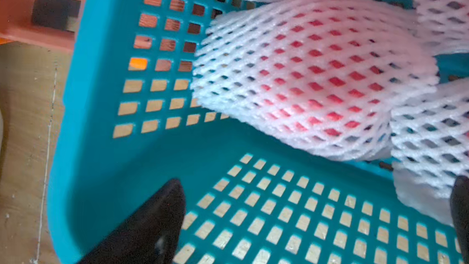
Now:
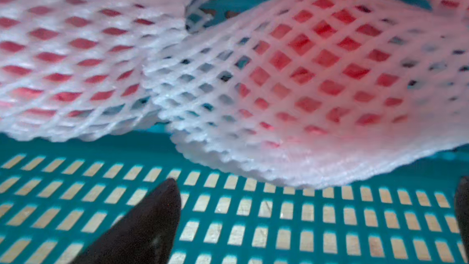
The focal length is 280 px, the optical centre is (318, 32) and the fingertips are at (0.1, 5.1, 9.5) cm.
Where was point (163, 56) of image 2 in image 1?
[406, 103]
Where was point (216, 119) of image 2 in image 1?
[455, 171]
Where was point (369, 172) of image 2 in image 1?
out of view
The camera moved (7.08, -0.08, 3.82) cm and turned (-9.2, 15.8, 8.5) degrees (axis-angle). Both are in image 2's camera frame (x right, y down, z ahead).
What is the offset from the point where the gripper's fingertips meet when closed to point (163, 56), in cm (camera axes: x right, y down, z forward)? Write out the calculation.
Same point in image 1: (406, 103)
Lens distortion: small
With the camera's turn undone = (406, 103) rotated by (9.2, -15.8, -8.5) degrees = (331, 47)
Parallax in x = 331 - 163 = 168 px
Pixels from centre = 331 - 318 = 13 px
Depth = (focal length * move right - pixels from centre * move ahead) / parallax = (280 * 7.08 - 13 * 3.82) / 168 = (1982.4 - 49.66) / 168 = 1932.74 / 168 = 11.5 cm
Right of the camera = (x - centre x) * depth / focal length = (163 - 318) * 11.5 / 280 = -6.4 cm
Down from the camera = (y - centre y) * depth / focal length = (56 - 32) * 11.5 / 280 = 1.0 cm
Offset = (right, down, depth) - fingertips = (-6.4, 1.0, 11.5) - (0.1, 5.1, 9.5) = (-6.5, -4.1, 2.0) cm
If I closed now, would that point be between the fingertips? no
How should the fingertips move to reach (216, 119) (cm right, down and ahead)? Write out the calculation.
Same point in image 1: (455, 171)
Lens distortion: small
With the camera's turn undone = (455, 171) rotated by (9.2, -15.8, -8.5) degrees = (377, 96)
Parallax in x = 377 - 216 = 161 px
Pixels from centre = 377 - 318 = 59 px
Depth = (focal length * move right - pixels from centre * move ahead) / parallax = (280 * 7.08 - 59 * 3.82) / 161 = (1982.4 - 225.38) / 161 = 1757.02 / 161 = 10.9 cm
Right of the camera ≈ -4.0 cm
Down from the camera ≈ 3.2 cm
Offset = (right, down, depth) - fingertips = (-4.0, 3.2, 10.9) - (0.1, 5.1, 9.5) = (-4.1, -1.9, 1.4) cm
If I closed now, would that point be between the fingertips? no
